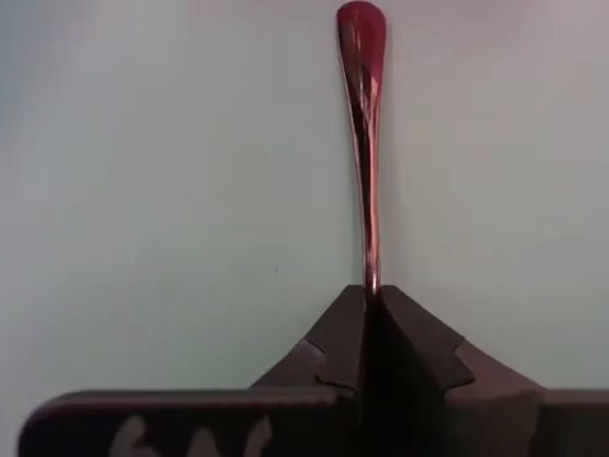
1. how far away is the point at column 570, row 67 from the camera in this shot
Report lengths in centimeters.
Around 9.9 centimeters.
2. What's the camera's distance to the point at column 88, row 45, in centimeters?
Around 9.3 centimeters.
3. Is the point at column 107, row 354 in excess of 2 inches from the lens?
Yes.
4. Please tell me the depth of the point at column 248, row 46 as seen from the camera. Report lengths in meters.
Around 0.095 meters.
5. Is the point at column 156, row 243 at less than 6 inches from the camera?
Yes.
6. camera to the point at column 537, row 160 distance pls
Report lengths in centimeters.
Around 9.3 centimeters.
